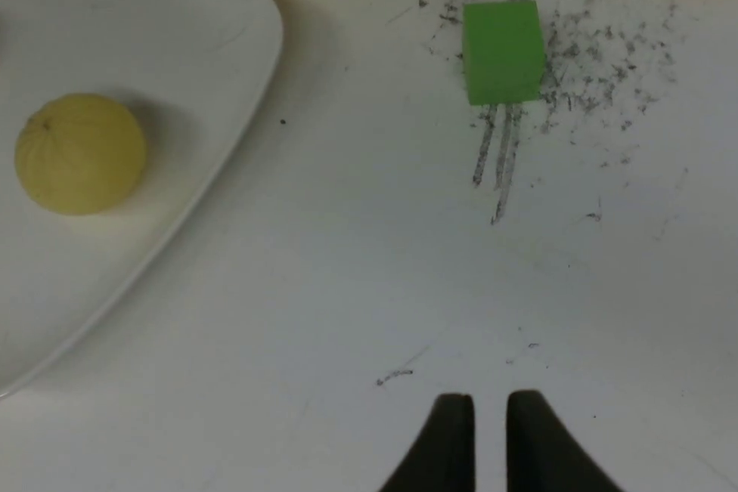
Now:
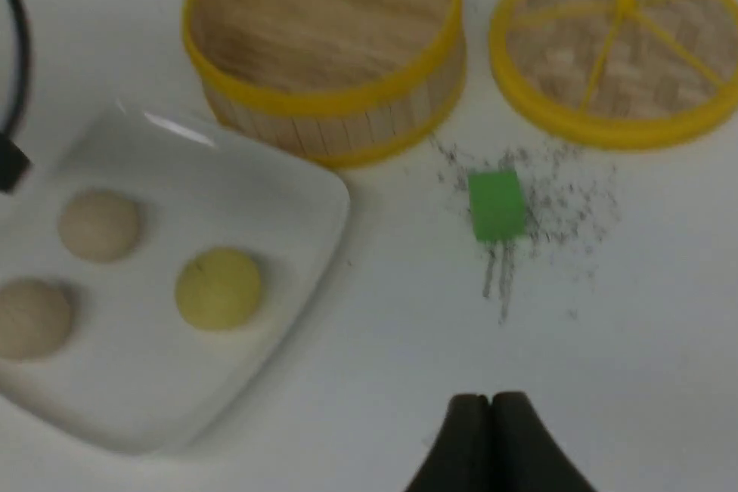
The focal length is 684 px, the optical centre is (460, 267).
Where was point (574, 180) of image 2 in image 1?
[614, 20]
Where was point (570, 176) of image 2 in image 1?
[609, 14]
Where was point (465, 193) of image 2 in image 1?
[457, 29]
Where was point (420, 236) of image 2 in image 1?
[386, 88]
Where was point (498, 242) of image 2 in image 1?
[500, 107]
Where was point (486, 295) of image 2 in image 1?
[477, 182]
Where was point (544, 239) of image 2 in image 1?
[564, 106]
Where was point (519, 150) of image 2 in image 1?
out of view
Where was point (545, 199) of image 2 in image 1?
[571, 46]
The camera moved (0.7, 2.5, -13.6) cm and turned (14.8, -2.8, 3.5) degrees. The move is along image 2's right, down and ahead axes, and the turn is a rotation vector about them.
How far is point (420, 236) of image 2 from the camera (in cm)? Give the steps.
In image 1: (386, 88)
Lens distortion: small
Corrected for the turn = (386, 88) rotated by (-14.8, 2.8, -3.5) degrees = (417, 273)
Disparity in y = 273 - 236 = 37 px
Pixels from centre = 273 - 267 = 6 px
Depth = (focal length × move down - pixels from centre × move ahead) / disparity = (684 × 2.5 - 6 × (-13.6)) / 37 = (1710 - (-81.6)) / 37 = 1791.6 / 37 = 48.4 cm
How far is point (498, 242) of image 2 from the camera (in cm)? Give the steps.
In image 1: (500, 107)
Lens distortion: small
Corrected for the turn = (500, 107) rotated by (-14.8, 2.8, -3.5) degrees = (528, 283)
Disparity in y = 283 - 242 = 41 px
Pixels from centre = 283 - 267 = 16 px
Depth = (focal length × move down - pixels from centre × move ahead) / disparity = (684 × 2.5 - 16 × (-13.6)) / 41 = (1710 - (-217.6)) / 41 = 1927.6 / 41 = 47.0 cm
